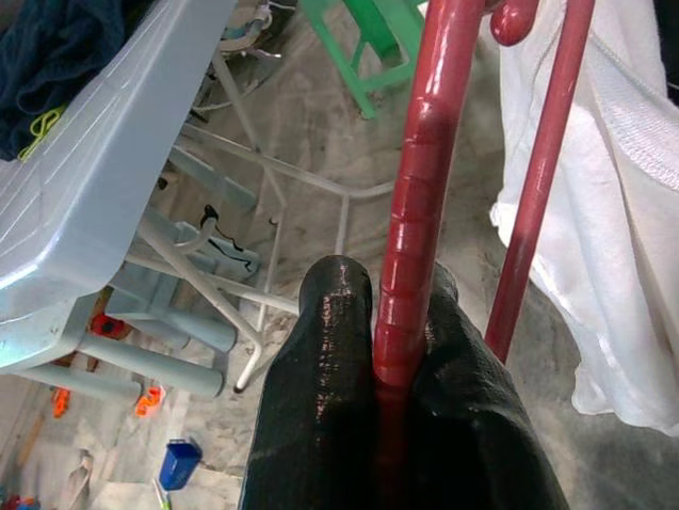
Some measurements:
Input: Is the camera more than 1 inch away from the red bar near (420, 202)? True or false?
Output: true
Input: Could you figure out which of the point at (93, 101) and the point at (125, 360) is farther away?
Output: the point at (125, 360)
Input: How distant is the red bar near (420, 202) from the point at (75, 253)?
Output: 11.5 inches
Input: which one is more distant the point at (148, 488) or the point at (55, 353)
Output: the point at (148, 488)
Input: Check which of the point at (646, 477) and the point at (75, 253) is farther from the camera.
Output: the point at (646, 477)
